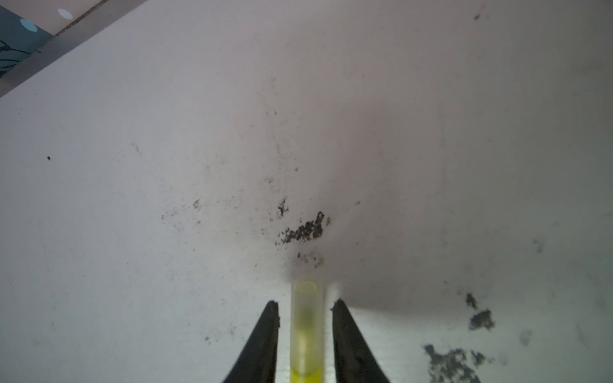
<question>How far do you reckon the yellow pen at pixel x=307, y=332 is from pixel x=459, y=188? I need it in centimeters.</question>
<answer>8.7 centimeters</answer>
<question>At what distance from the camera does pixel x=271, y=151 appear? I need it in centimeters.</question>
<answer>10.9 centimeters</answer>
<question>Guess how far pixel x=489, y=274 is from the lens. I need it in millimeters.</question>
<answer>86 millimeters</answer>
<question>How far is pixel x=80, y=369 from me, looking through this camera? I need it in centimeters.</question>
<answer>15.7 centimeters</answer>
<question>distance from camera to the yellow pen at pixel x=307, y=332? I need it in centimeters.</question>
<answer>9.8 centimeters</answer>
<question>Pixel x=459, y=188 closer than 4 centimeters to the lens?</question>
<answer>no</answer>
